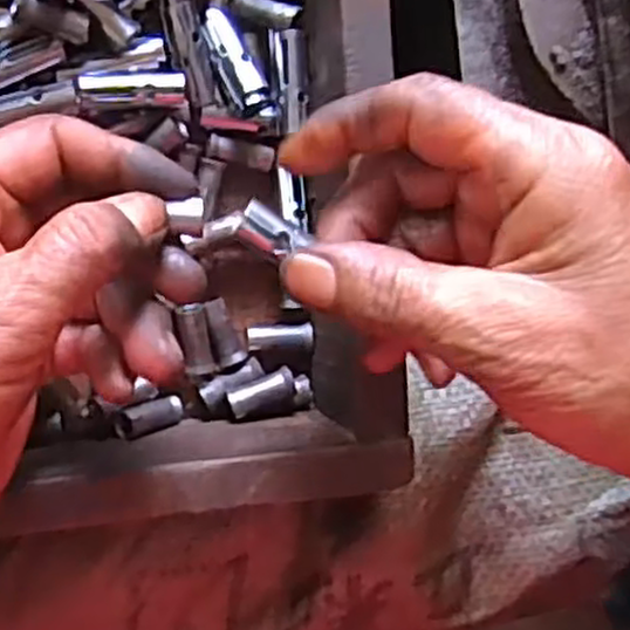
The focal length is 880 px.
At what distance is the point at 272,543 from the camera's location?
0.34 metres

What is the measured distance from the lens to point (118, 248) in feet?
0.71

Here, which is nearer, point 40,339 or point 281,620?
point 40,339

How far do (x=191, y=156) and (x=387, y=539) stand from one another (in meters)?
0.15

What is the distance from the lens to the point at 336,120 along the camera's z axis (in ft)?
0.79

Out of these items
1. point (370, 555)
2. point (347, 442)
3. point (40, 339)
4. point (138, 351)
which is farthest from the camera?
point (370, 555)

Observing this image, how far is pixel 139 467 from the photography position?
0.28 metres

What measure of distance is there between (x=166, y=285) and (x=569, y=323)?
10.4 cm

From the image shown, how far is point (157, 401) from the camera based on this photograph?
0.32m

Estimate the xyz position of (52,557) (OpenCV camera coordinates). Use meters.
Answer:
(-0.096, 0.088, 0.317)

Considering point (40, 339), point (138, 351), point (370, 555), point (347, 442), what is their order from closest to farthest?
1. point (40, 339)
2. point (138, 351)
3. point (347, 442)
4. point (370, 555)

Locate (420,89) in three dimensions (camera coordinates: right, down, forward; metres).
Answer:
(0.027, -0.059, 0.229)

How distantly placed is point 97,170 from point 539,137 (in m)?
0.12

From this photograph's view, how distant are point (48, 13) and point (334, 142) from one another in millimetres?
109

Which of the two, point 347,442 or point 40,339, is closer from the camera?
point 40,339

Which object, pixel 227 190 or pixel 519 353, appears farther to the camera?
pixel 227 190

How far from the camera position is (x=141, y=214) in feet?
0.74

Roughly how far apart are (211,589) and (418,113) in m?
0.20

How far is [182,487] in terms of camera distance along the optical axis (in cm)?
27.8

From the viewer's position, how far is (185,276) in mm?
244

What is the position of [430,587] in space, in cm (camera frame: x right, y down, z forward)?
(4.0, 9.7, 33.5)

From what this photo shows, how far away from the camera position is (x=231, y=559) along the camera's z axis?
0.34 metres

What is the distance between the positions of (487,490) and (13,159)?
21.8cm
